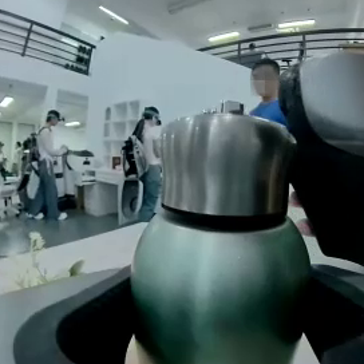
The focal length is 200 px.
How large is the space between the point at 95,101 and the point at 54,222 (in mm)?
2530

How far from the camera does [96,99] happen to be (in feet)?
12.89

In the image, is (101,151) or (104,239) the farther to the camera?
(101,151)

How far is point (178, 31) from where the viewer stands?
638.2cm

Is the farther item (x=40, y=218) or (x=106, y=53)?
(x=106, y=53)

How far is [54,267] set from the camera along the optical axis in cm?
44.1

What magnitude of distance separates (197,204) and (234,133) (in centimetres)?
4.7

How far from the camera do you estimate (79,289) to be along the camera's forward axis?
0.13 metres

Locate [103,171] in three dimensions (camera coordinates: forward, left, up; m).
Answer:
(3.076, 1.206, 0.145)

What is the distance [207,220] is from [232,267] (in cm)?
3.5

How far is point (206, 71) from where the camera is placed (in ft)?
8.38

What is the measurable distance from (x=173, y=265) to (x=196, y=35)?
8899mm

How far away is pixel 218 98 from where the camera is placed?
98.07 inches

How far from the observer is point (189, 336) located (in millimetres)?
114

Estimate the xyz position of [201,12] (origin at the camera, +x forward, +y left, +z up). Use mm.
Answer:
(5539, -453, 5746)

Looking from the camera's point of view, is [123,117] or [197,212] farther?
[123,117]

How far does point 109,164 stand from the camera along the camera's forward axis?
350.9 centimetres
